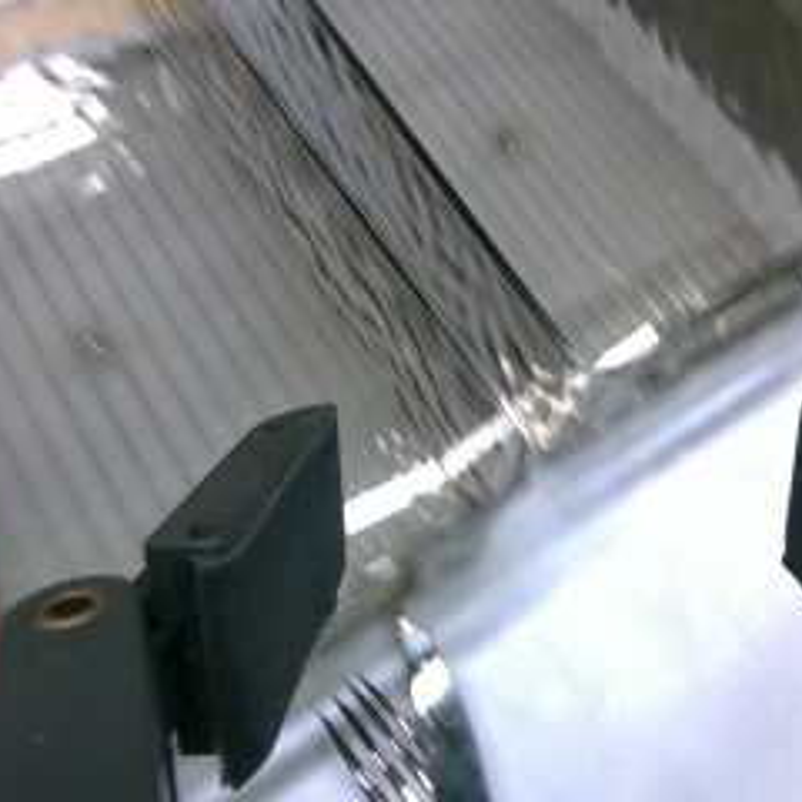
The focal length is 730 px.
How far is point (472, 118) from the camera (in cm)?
31.0
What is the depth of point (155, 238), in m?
0.259
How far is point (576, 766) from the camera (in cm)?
21.0
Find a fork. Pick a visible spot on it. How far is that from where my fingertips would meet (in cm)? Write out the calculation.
Where the fingertips would meet: pixel (577, 443), depth ≈ 11.2 cm
Fork: pixel (385, 760), depth ≈ 20.1 cm
Forward = object depth − fingertip depth = 20.1 − 11.2 = 8.9 cm
Right of the fingertips ≈ -4.5 cm
Down from the fingertips ≈ 9.4 cm
Total distance = √(forward² + right² + down²) = √(8.9² + (-4.5)² + 9.4²) = 13.7 cm
